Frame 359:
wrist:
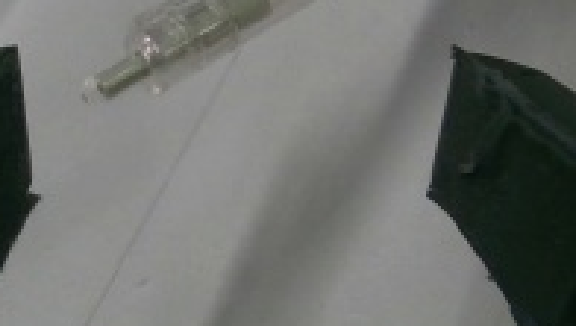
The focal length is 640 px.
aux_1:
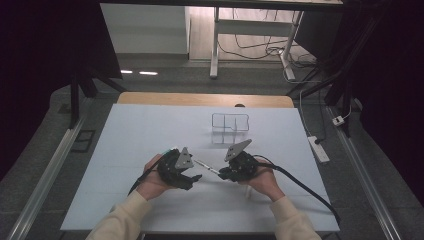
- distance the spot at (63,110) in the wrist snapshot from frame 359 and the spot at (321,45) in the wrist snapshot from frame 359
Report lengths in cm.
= 8.2
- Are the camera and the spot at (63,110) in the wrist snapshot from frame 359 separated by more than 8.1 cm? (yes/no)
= yes
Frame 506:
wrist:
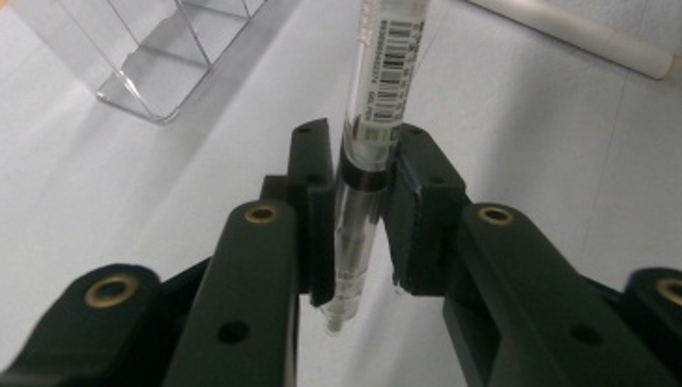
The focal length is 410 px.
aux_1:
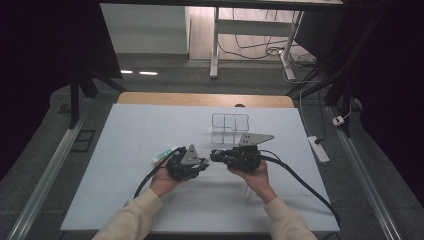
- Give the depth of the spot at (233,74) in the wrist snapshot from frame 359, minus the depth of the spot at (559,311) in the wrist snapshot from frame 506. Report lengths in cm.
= 13.8
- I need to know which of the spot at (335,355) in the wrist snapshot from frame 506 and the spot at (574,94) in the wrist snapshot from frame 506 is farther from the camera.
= spot at (574,94) in the wrist snapshot from frame 506
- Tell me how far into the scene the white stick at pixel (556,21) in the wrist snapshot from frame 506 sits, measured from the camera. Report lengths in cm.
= 20.5
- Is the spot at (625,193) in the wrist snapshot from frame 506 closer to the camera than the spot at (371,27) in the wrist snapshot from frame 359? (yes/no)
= yes
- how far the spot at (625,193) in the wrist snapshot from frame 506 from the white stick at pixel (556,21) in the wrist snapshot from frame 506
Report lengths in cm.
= 9.5
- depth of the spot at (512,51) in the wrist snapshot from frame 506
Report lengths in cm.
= 20.8
